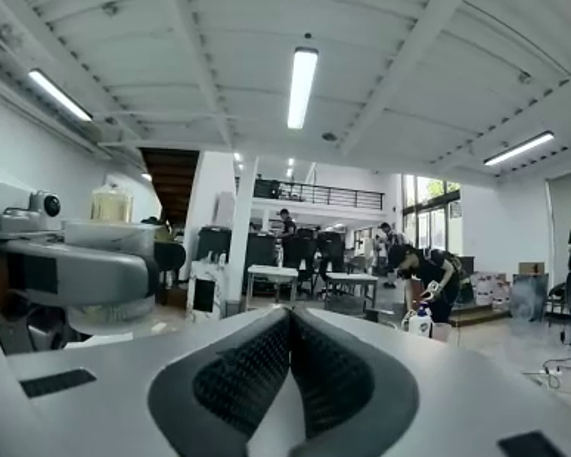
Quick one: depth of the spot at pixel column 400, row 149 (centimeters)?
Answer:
Looks like 365 centimeters.
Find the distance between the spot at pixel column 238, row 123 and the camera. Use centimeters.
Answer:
Somewhere near 337 centimeters.
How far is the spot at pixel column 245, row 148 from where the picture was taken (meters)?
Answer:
Approximately 3.79 meters.
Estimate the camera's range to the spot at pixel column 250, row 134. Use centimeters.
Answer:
377 centimeters, roughly.
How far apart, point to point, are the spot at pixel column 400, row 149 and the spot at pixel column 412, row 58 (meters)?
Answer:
Estimated: 2.35 meters.
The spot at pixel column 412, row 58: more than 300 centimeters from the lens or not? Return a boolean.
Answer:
false
